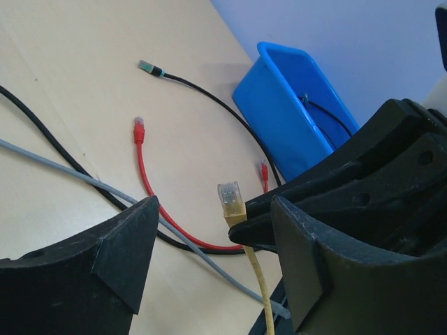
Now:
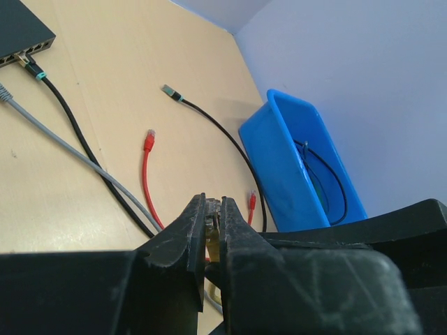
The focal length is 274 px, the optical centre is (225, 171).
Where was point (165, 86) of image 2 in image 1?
[142, 62]
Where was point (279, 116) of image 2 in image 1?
[276, 72]
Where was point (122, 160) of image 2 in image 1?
[114, 161]
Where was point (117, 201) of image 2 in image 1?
[120, 210]
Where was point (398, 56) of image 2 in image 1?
out of view
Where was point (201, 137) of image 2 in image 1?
[195, 113]
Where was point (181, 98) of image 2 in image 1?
[163, 73]
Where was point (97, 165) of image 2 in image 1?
[85, 174]
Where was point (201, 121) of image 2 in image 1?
[190, 94]
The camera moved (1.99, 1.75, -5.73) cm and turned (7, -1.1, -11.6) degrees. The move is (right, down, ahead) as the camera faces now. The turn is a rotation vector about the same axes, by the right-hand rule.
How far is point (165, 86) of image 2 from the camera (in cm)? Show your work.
In image 1: (142, 62)
Lens distortion: small
Corrected for the turn = (142, 62) rotated by (-7, 1.1, 11.6) degrees = (170, 86)
Parallax in x = 170 - 165 = 5 px, too small to triangulate
Depth ≈ 52.5 cm
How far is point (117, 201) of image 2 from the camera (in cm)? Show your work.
In image 1: (120, 210)
Lens distortion: small
Corrected for the turn = (120, 210) rotated by (-7, 1.1, 11.6) degrees = (115, 222)
Parallax in y = 222 - 201 = 21 px
Pixels from centre = 222 - 171 = 51 px
Depth = (focal length * move down - pixels from centre * move ahead) / parallax = (274 * 1.75 - 51 * (-5.73)) / 21 = (479.5 - (-292.23)) / 21 = 771.73 / 21 = 36.7 cm
